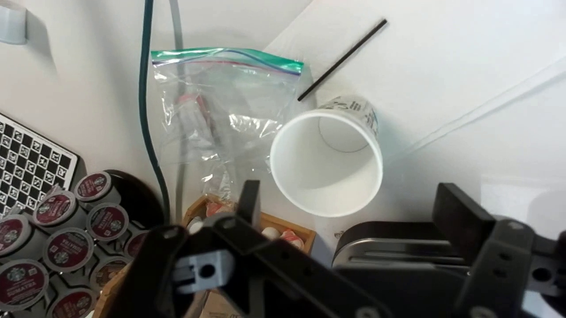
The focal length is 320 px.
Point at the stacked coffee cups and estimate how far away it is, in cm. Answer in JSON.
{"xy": [326, 163], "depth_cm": 34.8}
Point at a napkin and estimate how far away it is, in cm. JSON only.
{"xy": [442, 57], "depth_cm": 30.2}
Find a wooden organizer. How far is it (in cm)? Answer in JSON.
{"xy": [283, 223], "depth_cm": 44.1}
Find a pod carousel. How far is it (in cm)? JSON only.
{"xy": [68, 251], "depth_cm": 38.6}
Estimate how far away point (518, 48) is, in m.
0.280
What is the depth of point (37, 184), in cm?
56.4
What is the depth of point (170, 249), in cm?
10.0
